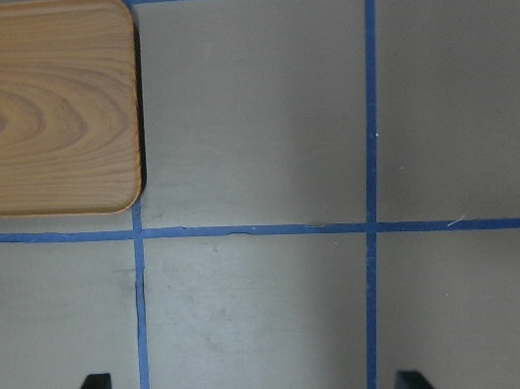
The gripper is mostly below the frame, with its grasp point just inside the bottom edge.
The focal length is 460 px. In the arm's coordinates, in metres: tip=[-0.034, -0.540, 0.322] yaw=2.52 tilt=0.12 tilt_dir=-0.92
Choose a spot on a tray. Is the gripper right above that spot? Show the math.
Tray: at (15, 118)
Spot straight below the gripper: (261, 250)
Offset right in the image ≈ -0.260 m
Offset up in the image ≈ 0.142 m
Image right, in the arm's axes = (cos(yaw), sin(yaw)) = (cos(2.52), sin(2.52)) = (-0.813, 0.582)
Image up, in the arm's axes = (-sin(yaw), cos(yaw)) = (-0.582, -0.813)
Move = offset right × image right + offset up × image up = -0.260 × (-0.813, 0.582) + 0.142 × (-0.582, -0.813) = (0.129, -0.267) m
Target = tip + move = (-0.034, -0.540) + (0.129, -0.267) = (0.095, -0.807) m
Distance to move = √(0.129² + (-0.267)²) = 0.297 m
Lined up (within 0.02 m)? 0.297 ≥ 0.02, so no
